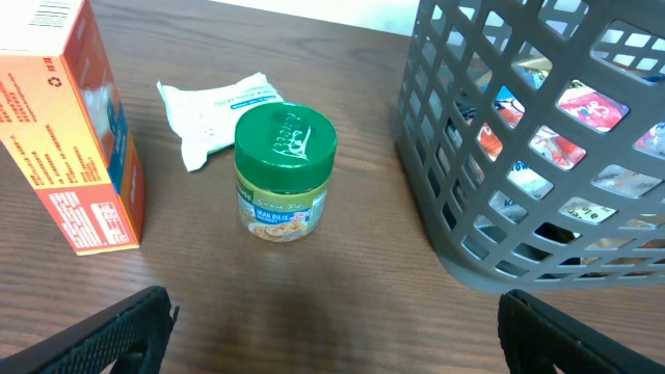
From the middle of the image, which direction, left or right, should a sideways sweep go so that it reaches the border having never met the white wipes pack?
Options: right | left
right

Tapping the white wipes pack on its left edge sends it which way, toward the centre or away from the centre of the image?
Options: toward the centre | away from the centre
toward the centre

Suppose I mirror this picture across its horizontal axis. Would the orange box at column 65, row 136 then appear on the left or right?
Options: left | right
left

